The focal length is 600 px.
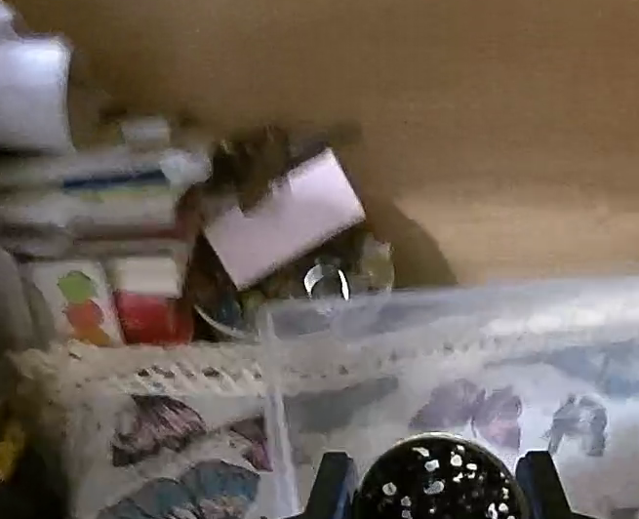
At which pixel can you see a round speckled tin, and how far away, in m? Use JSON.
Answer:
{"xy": [439, 518], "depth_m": 0.103}

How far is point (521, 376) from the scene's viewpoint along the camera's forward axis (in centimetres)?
30.1

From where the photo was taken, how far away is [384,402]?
11.40 inches

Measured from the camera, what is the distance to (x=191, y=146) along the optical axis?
250 millimetres

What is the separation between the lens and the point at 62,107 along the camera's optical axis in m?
0.201

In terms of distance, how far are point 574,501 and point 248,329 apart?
0.170 metres

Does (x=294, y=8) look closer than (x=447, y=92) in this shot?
Yes

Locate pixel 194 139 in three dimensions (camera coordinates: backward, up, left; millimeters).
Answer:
(-270, 56, 59)

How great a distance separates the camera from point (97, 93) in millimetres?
301

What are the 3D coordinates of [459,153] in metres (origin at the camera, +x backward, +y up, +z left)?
(-0.353, 0.065, -0.083)

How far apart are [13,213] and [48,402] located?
3.58 inches

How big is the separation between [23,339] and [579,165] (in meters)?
0.338

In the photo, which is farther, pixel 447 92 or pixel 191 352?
pixel 447 92

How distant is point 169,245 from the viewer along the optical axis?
0.251 metres

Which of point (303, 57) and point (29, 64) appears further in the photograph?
point (303, 57)

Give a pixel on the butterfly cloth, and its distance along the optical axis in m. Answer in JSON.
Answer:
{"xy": [205, 499], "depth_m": 0.236}

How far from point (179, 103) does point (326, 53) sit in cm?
8.4

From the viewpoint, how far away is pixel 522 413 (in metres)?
0.279

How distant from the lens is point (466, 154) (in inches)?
13.97
